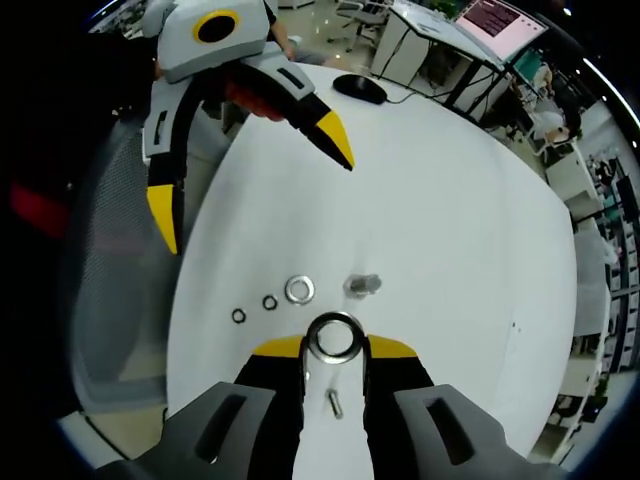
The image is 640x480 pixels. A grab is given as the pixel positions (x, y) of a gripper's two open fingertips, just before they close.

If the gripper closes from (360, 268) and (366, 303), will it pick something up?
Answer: Yes

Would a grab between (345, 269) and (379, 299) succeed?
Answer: Yes

